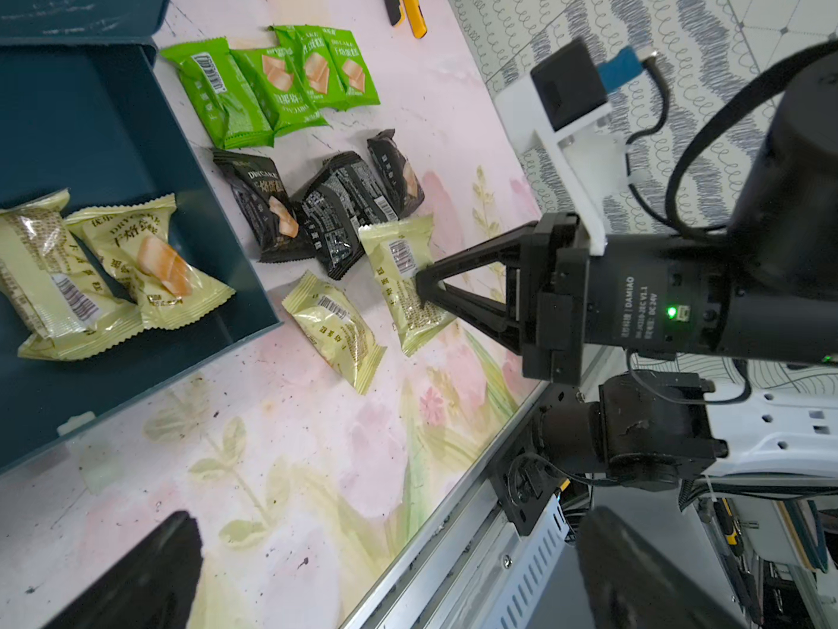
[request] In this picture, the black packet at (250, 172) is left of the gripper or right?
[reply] left
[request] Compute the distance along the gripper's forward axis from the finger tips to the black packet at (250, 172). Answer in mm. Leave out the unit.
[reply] 217
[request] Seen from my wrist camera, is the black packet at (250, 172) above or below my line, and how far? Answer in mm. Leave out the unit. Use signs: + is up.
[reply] +41
